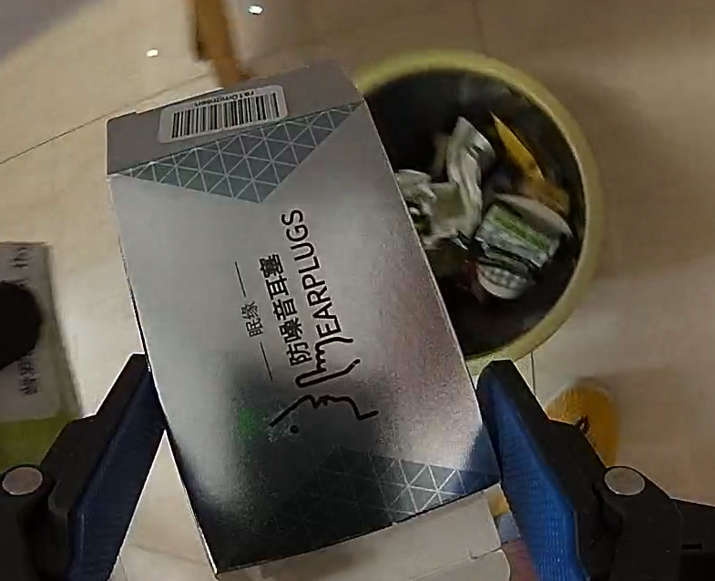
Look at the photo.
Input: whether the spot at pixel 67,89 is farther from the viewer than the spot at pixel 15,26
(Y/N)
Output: Y
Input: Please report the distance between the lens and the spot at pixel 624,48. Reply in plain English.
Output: The spot at pixel 624,48 lies at roughly 21.5 inches from the camera.
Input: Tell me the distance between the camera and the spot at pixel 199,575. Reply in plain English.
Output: The z-distance from the camera to the spot at pixel 199,575 is 33.0 inches.
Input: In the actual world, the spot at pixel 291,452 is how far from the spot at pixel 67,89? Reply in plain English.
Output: Measured in 3D, the distance from the spot at pixel 291,452 to the spot at pixel 67,89 is 39.6 inches.
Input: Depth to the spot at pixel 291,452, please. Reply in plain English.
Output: The spot at pixel 291,452 is at a depth of 4.0 inches.
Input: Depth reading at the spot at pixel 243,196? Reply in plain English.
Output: The range from the camera to the spot at pixel 243,196 is 4.2 inches.
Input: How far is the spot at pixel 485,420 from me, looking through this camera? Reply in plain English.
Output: From the lens, the spot at pixel 485,420 is about 4.4 inches away.
